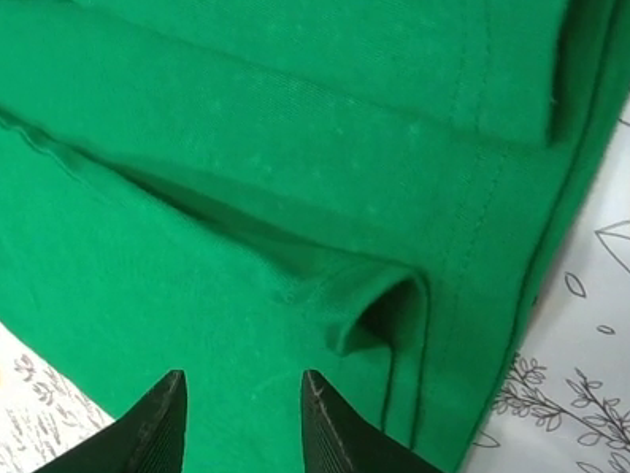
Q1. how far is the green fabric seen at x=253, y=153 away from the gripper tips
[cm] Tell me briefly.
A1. About 7.2cm.

